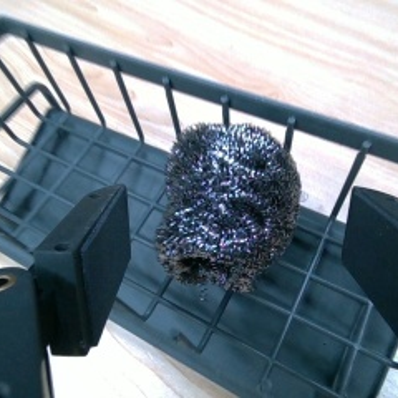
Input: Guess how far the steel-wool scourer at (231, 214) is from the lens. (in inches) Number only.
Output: 4.6
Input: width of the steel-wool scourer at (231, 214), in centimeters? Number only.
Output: 4.8
